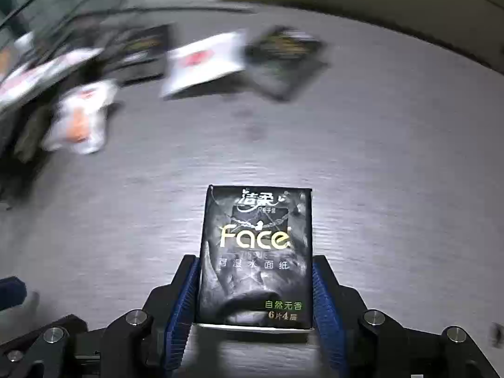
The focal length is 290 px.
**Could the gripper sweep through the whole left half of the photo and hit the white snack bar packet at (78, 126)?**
Yes.

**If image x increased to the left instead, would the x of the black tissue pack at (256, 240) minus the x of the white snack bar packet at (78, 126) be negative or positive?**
Negative.

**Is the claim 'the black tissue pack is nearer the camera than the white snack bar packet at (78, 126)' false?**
No.

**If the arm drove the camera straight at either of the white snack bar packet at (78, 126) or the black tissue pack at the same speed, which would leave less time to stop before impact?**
The black tissue pack.

